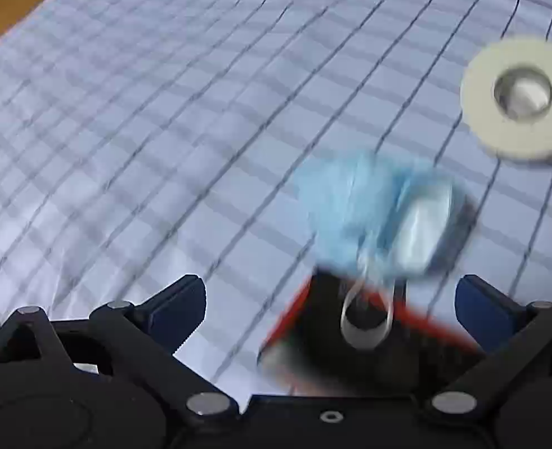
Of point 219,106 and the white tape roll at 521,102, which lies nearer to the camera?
The white tape roll at 521,102.

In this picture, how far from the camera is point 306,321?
~8.1 inches.

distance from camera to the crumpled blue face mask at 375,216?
~8.0 inches.

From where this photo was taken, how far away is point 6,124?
~14.2 inches.

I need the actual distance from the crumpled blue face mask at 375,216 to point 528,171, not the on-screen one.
~5.0 inches.

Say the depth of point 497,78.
~9.6 inches.

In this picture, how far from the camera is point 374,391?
~7.2 inches.

